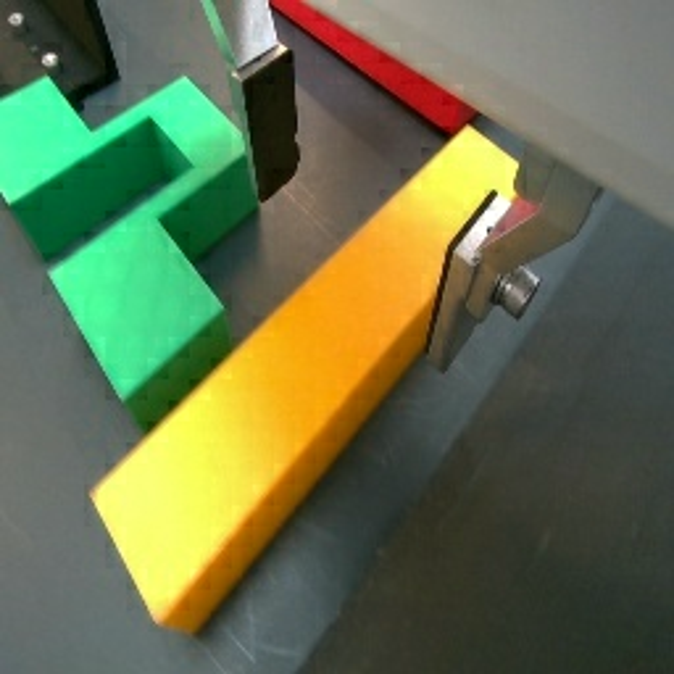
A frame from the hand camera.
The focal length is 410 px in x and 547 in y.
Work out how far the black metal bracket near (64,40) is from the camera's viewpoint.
~27.8 centimetres
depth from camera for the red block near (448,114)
~24.3 centimetres
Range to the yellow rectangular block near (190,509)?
~12.3 centimetres
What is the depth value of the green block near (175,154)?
~20.7 centimetres
